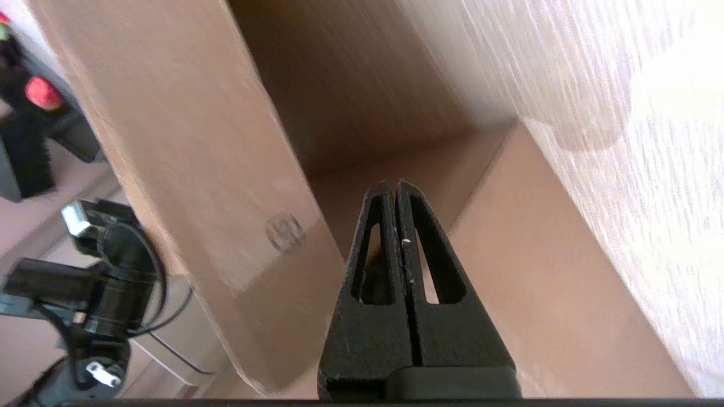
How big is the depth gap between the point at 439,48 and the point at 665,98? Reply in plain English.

Something like 39 mm.

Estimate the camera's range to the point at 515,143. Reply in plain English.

168 mm from the camera.

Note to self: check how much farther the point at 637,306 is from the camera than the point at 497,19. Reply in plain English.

Depth difference is 67 mm.

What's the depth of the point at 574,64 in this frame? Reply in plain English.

About 141 mm from the camera.

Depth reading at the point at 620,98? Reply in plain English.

Approximately 141 mm.

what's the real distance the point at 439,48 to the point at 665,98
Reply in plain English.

Around 91 mm.

